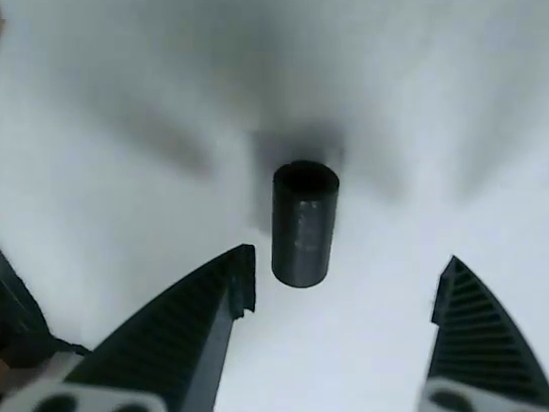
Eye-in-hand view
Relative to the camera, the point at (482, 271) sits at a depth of 15.3 cm.
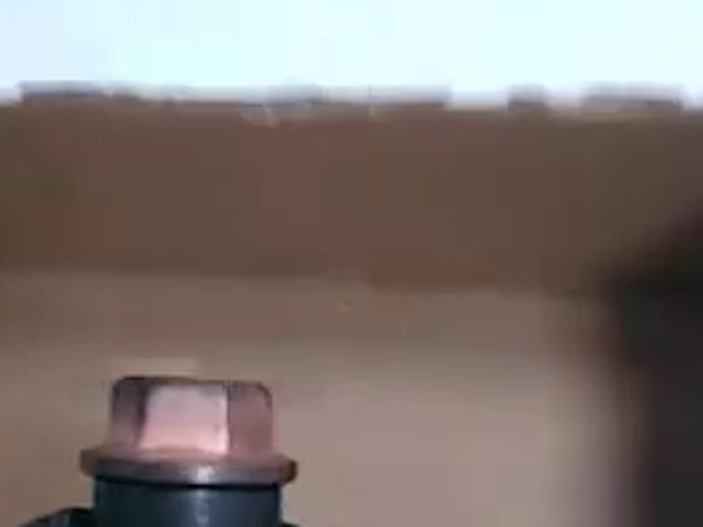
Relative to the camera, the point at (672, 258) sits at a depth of 23.1 cm.
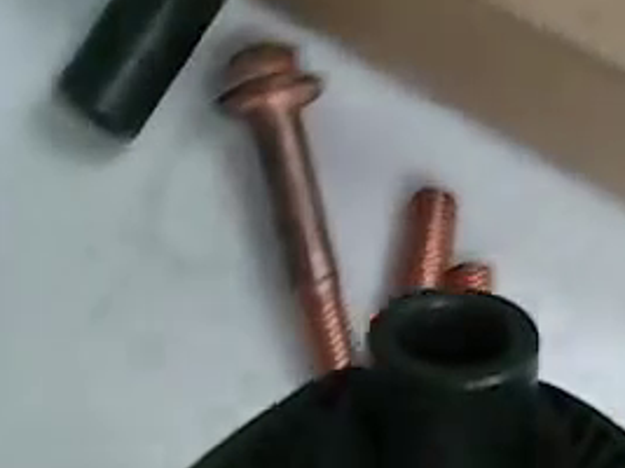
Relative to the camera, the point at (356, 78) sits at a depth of 21.6 cm.
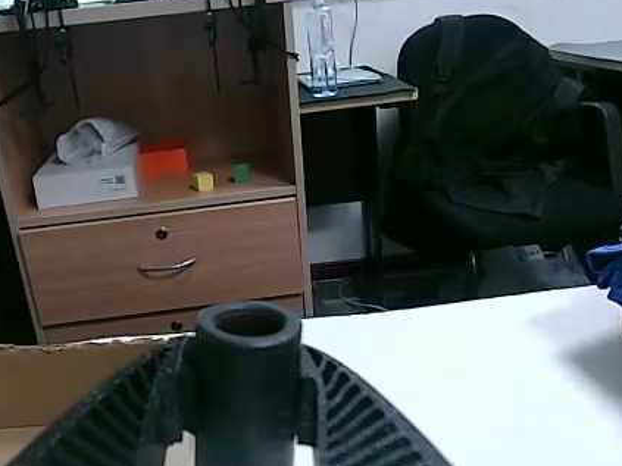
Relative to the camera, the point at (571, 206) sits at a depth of 127.8 cm.
